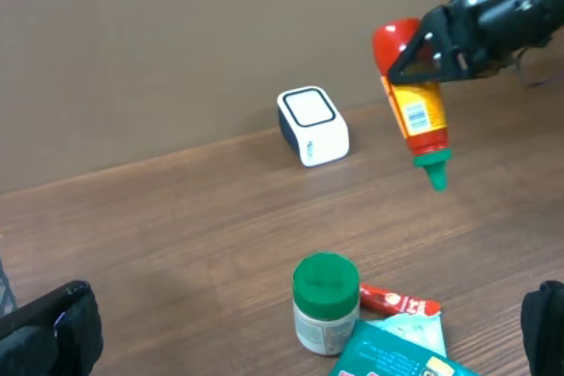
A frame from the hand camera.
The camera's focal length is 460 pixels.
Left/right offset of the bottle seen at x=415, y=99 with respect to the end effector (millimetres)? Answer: 97 millimetres right
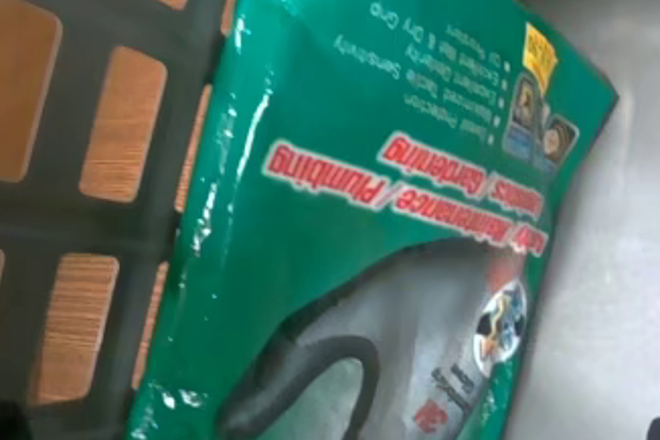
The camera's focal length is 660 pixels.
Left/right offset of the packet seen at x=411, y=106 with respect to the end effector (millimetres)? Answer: 13 millimetres right
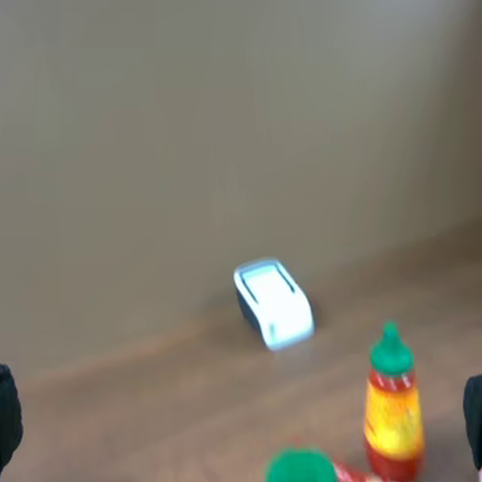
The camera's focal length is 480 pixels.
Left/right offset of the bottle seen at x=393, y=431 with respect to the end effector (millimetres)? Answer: 142 millimetres right
